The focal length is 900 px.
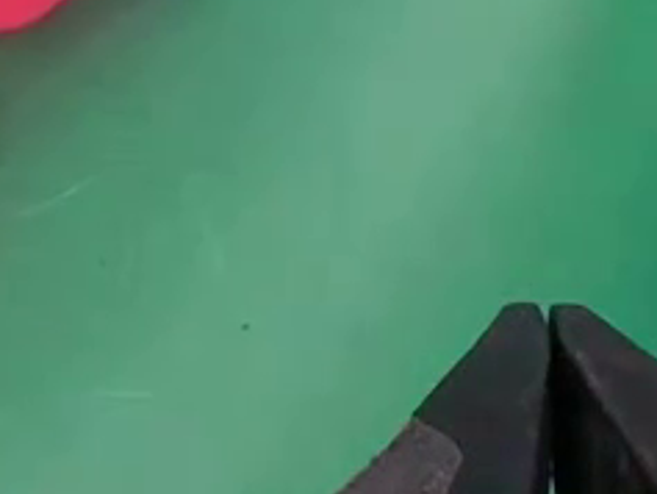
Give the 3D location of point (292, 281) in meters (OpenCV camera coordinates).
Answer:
(-0.010, 0.011, 0.303)

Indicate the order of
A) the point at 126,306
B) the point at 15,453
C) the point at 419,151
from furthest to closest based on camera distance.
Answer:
the point at 419,151 > the point at 126,306 > the point at 15,453

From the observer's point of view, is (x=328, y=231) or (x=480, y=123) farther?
(x=480, y=123)

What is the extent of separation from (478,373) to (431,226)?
9.46 inches

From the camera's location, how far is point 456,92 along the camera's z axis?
0.36 meters

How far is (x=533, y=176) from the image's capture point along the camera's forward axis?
0.34m

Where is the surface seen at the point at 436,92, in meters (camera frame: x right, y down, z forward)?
(0.045, -0.063, 0.360)

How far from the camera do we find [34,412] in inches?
10.58

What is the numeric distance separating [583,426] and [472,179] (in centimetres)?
26.1

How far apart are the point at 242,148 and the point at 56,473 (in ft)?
0.41

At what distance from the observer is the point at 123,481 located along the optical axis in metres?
0.26

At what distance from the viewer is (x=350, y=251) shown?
312mm

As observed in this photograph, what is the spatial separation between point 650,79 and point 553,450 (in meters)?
0.33

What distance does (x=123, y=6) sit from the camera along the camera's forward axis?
359 mm

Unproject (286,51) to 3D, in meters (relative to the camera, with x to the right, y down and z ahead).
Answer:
(-0.015, -0.078, 0.360)

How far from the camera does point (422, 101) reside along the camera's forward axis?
356mm

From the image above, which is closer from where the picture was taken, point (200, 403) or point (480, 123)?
point (200, 403)

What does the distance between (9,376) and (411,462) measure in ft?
0.74

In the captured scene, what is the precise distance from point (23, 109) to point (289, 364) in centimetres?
13.1

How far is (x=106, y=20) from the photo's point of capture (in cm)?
35.4

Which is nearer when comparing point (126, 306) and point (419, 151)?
point (126, 306)

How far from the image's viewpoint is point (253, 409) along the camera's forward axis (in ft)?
0.91

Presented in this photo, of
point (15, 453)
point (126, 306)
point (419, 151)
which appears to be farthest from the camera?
point (419, 151)
